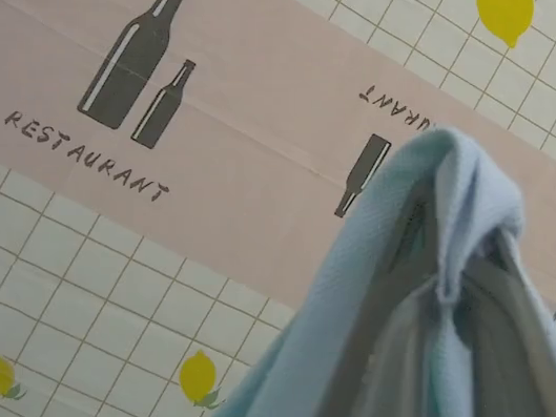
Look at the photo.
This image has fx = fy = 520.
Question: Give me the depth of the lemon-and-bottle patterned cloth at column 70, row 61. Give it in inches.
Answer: 24.6 inches

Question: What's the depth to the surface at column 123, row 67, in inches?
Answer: 23.9 inches

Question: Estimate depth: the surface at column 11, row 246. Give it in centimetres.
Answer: 65.6 centimetres

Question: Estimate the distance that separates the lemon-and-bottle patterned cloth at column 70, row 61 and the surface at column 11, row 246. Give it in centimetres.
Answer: 21.2 centimetres

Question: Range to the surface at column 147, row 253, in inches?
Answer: 25.3 inches

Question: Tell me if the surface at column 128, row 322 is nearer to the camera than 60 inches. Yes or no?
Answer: Yes

